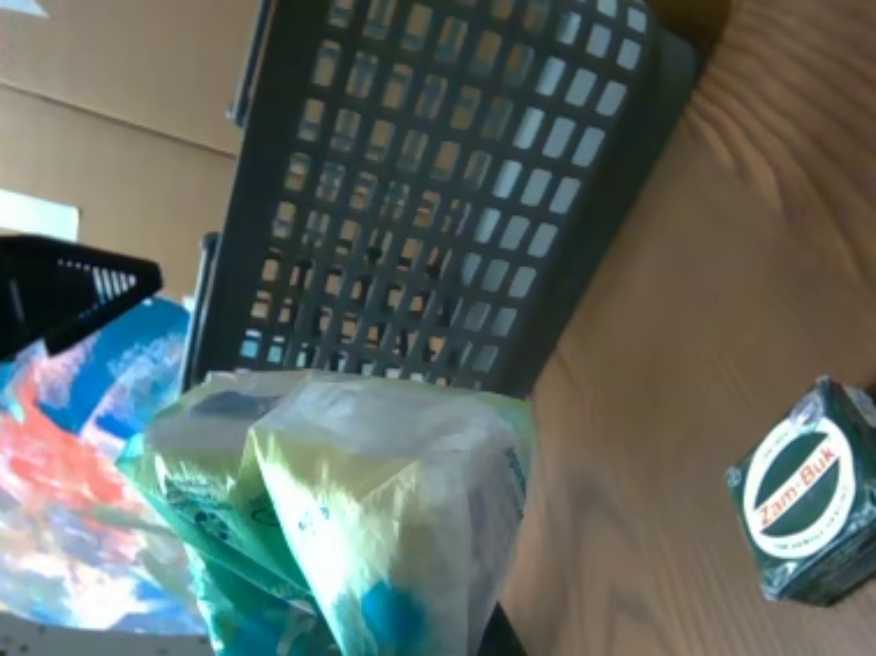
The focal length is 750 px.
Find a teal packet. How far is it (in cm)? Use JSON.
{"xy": [837, 504], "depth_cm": 26.3}
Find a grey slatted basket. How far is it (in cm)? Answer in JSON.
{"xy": [471, 98], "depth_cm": 47.5}
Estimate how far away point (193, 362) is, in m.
0.574
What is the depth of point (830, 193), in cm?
34.2
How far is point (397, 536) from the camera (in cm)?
7.3
